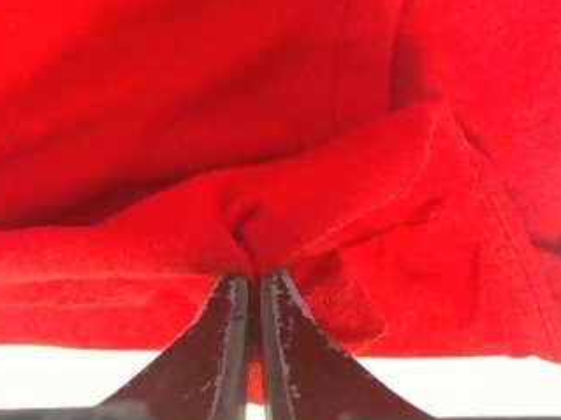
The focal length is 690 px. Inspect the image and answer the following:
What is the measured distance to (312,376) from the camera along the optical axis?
0.087m

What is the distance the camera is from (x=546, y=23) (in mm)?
204

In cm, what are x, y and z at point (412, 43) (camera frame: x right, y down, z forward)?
(4.0, -5.1, 20.8)

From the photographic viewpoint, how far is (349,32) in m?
0.207

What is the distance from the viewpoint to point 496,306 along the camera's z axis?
9.59 inches

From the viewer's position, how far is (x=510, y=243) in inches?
9.08

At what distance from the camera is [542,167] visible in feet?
0.730

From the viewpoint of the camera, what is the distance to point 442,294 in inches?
9.48

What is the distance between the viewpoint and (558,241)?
0.766ft

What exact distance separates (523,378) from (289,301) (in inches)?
8.11

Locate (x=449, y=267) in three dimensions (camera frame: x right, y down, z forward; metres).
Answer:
(0.057, 0.020, 0.236)

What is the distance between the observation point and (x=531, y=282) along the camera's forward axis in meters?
0.238

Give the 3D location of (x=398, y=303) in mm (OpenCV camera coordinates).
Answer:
(41, 32, 240)
